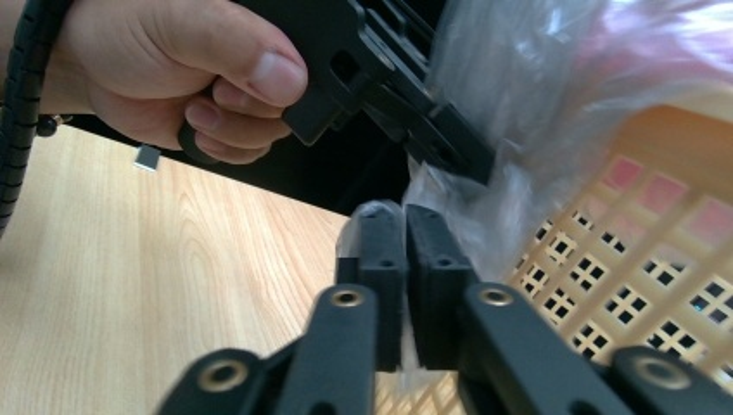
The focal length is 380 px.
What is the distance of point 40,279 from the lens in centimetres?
23.3

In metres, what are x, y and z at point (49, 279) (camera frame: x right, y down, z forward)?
(-0.201, 0.046, 0.236)

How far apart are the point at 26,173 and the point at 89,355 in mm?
173

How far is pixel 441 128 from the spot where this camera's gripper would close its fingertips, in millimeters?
49

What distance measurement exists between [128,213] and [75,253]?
0.069 meters

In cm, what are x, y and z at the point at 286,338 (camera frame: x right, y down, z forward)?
(-6.8, 11.2, 32.0)

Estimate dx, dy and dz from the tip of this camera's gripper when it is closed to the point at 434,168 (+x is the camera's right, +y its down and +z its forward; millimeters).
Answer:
(16, -21, 24)

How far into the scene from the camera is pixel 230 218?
1.362 feet

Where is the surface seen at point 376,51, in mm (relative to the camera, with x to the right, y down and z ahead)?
(3, -51, 122)

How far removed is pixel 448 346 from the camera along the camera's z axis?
0.252 ft

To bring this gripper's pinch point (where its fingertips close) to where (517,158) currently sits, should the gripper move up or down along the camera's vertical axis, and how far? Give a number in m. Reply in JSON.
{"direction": "up", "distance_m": 0.024}

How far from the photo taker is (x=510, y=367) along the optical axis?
5.1cm

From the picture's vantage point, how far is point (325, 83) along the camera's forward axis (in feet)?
0.422

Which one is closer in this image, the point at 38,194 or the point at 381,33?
the point at 381,33

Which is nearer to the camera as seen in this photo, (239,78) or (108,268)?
(239,78)

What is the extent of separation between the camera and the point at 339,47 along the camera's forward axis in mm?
122

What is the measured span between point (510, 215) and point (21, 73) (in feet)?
0.637

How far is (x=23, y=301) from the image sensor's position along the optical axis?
0.217 meters

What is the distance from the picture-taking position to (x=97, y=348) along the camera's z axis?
0.220 meters

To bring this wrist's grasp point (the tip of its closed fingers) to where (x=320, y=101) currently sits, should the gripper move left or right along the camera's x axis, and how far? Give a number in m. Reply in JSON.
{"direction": "left", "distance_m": 0.025}

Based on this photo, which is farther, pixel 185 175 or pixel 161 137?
pixel 185 175

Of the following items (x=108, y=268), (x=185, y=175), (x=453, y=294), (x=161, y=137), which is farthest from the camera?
(x=185, y=175)

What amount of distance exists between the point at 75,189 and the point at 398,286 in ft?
1.123

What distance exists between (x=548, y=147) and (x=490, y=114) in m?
0.032

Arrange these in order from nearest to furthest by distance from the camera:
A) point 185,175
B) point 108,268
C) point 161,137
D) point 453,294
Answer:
point 453,294
point 161,137
point 108,268
point 185,175

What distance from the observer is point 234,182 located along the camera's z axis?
1.587 feet
